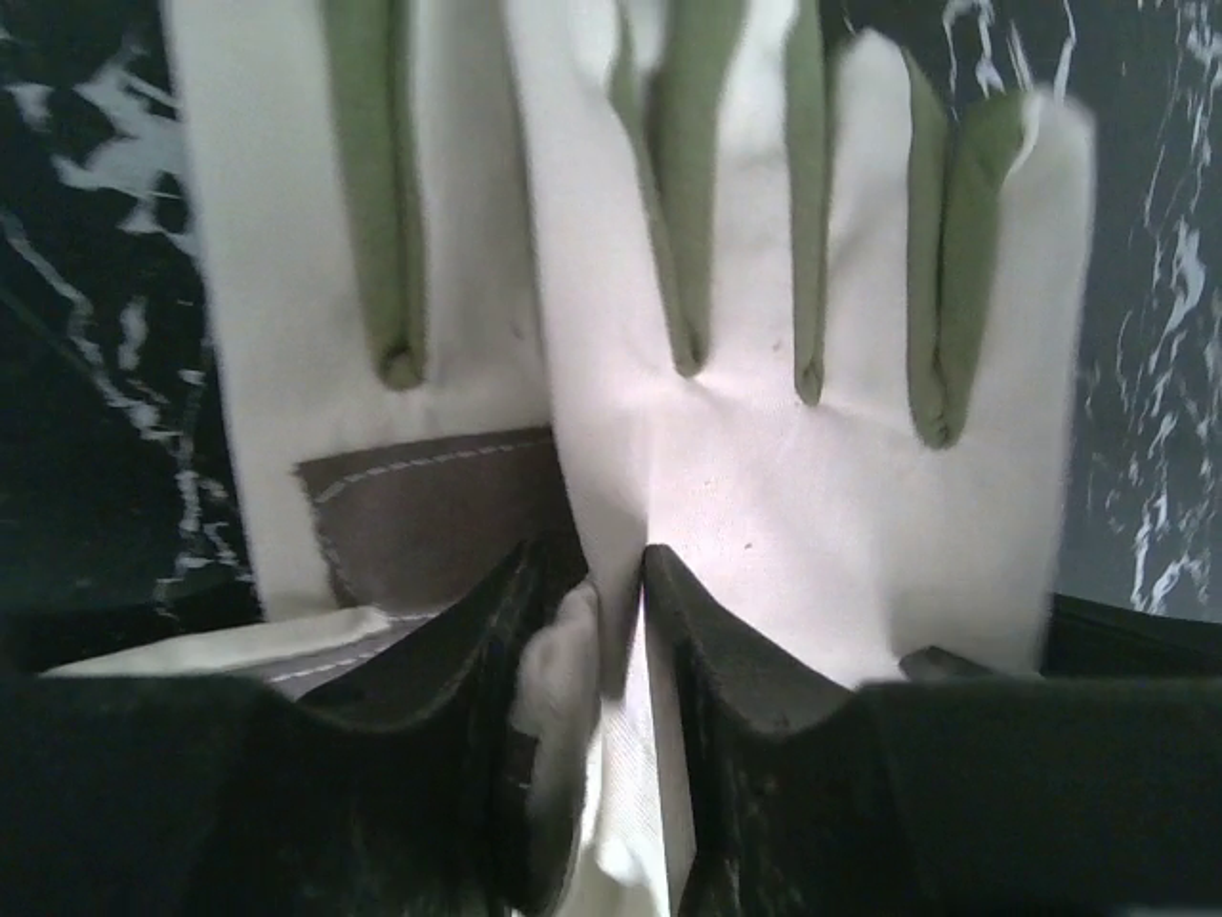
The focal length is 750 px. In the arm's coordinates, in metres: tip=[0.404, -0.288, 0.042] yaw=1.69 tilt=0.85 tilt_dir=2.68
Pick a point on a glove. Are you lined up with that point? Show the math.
Glove: at (812, 323)
Where the gripper would land if it went straight down: (582, 553)
Gap right in the picture ≈ 0.060 m
Gap up in the picture ≈ 0.046 m
Picture right, in the arm's axes = (cos(yaw), sin(yaw)) = (cos(1.69), sin(1.69)) = (-0.119, 0.993)
Picture up, in the arm's axes = (-sin(yaw), cos(yaw)) = (-0.993, -0.119)
Move = gap right × picture right + gap up × picture up = 0.060 × (-0.119, 0.993) + 0.046 × (-0.993, -0.119) = (-0.053, 0.054) m
New position = tip + move = (0.404, -0.288) + (-0.053, 0.054) = (0.351, -0.234) m
Length of the move = √((-0.053)² + 0.054²) = 0.076 m
Lined up (within 0.02 m)? 0.076 ≥ 0.02, so no
